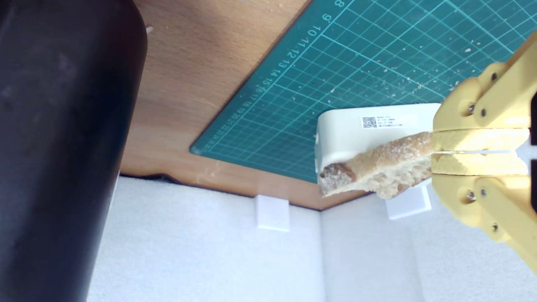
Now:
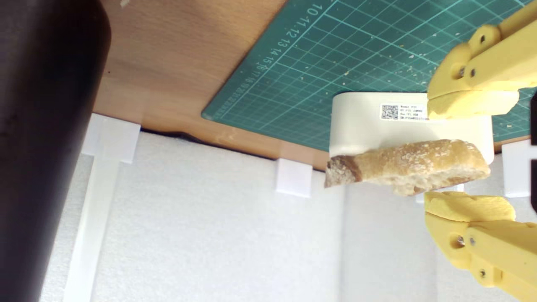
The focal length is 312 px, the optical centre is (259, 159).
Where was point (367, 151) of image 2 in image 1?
[357, 155]
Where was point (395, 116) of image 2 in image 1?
[374, 125]
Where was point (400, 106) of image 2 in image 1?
[377, 117]
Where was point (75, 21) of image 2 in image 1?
[132, 27]
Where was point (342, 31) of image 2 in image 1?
[333, 49]
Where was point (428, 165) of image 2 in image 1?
[415, 152]
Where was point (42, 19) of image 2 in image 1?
[109, 20]
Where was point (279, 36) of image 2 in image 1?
[281, 57]
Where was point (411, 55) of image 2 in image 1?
[385, 69]
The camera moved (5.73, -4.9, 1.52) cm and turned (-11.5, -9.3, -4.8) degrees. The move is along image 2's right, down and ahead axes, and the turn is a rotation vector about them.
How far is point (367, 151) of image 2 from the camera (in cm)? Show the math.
In image 1: (357, 155)
Lens distortion: small
Without the rotation = (357, 155) rotated by (11.5, 9.3, 4.8) degrees = (422, 100)
Shift in x = 422 − 367 = 55 px
Pixels from centre = 422 − 259 = 163 px
Depth = (focal length × move right − pixels from centre × move ahead) ÷ shift = (312 × 5.73 − 163 × 1.52) ÷ 55 = (1787.76 − 247.76) ÷ 55 = 1540 ÷ 55 = 28.0 cm
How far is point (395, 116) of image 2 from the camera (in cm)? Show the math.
In image 1: (374, 125)
Lens distortion: small
Without the rotation = (374, 125) rotated by (11.5, 9.3, 4.8) degrees = (448, 67)
Shift in x = 448 − 395 = 53 px
Pixels from centre = 448 − 259 = 189 px
Depth = (focal length × move right − pixels from centre × move ahead) ÷ shift = (312 × 5.73 − 189 × 1.52) ÷ 53 = (1787.76 − 287.28) ÷ 53 = 1500.48 ÷ 53 = 28.3 cm
